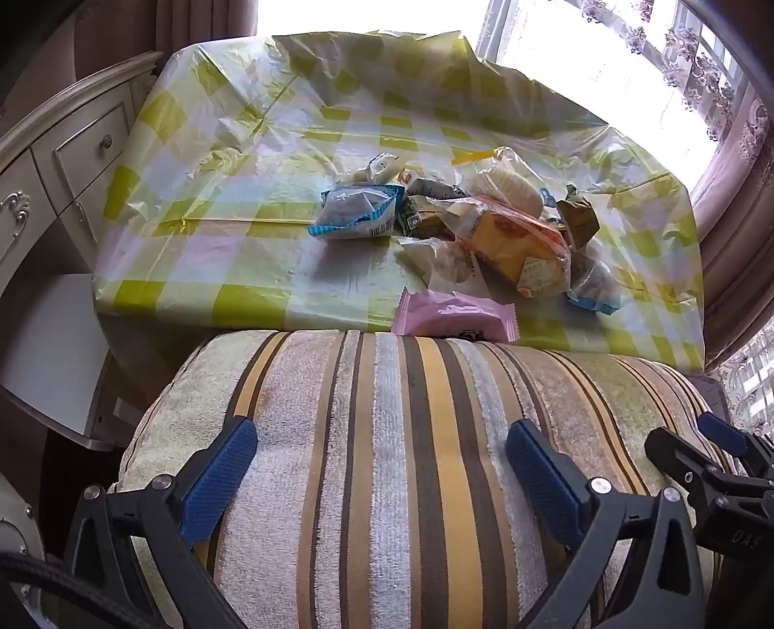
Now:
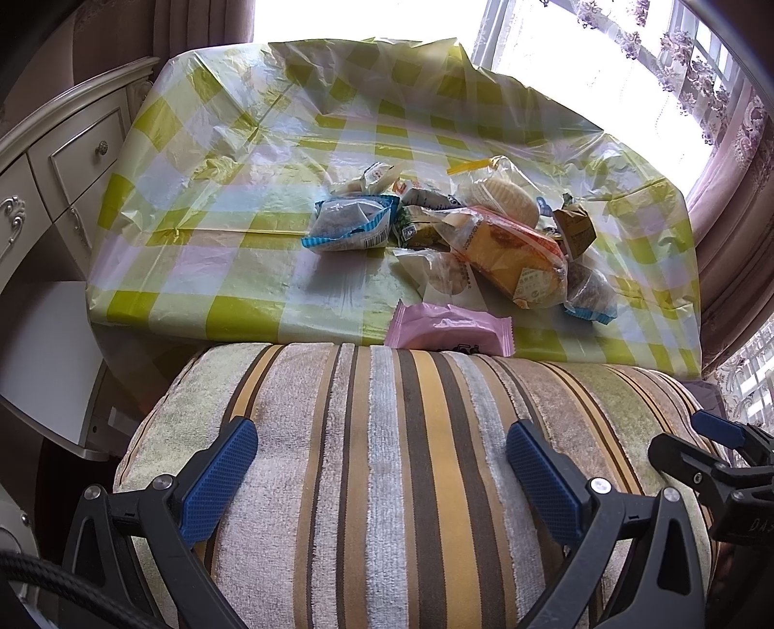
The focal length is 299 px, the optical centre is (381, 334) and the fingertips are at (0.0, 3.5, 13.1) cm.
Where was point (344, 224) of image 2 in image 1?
[350, 213]
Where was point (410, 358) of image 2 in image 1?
[415, 344]
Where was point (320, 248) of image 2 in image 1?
[326, 236]
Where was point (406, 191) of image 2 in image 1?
[411, 181]
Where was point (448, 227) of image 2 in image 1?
[453, 216]
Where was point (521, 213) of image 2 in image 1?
[525, 203]
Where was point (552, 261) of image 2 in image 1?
[555, 250]
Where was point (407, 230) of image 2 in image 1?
[412, 219]
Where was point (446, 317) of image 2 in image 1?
[451, 303]
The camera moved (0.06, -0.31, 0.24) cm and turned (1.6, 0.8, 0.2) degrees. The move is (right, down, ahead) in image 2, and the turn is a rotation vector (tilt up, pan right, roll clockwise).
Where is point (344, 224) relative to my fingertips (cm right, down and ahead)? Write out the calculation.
Same point in image 1: (350, 213)
Lens distortion: small
With the camera's turn undone = (350, 213) rotated by (-1.6, -0.8, -0.2) degrees = (346, 223)
Parallax in x = 346 - 344 = 2 px, too small to triangulate
Depth by eye ~ 21.0 cm
Right of the camera ~ -2.7 cm
Down from the camera ~ -8.1 cm
From the fingertips = (right, down, depth) - fingertips = (-2.7, -8.1, 21.0) - (0.0, 3.5, 13.1) = (-2.7, -11.6, 7.9) cm
Is that point where the fingertips would close? no
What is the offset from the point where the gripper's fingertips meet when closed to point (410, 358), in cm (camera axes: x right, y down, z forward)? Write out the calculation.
Same point in image 1: (415, 344)
Lens distortion: small
With the camera's turn undone = (415, 344) rotated by (-1.6, -0.8, -0.2) degrees = (411, 352)
Parallax in y = 352 - 358 = -6 px, too small to triangulate
Depth by eye ~ 15.6 cm
Right of the camera = (x - centre x) * depth / focal length = (410 - 381) * 15.6 / 299 = 1.5 cm
Down from the camera = (y - centre y) * depth / focal length = (358 - 334) * 15.6 / 299 = 1.3 cm
From the fingertips = (right, down, depth) - fingertips = (1.5, 1.3, 15.6) - (0.0, 3.5, 13.1) = (1.5, -2.2, 2.5) cm
Is that point where the fingertips would close? no
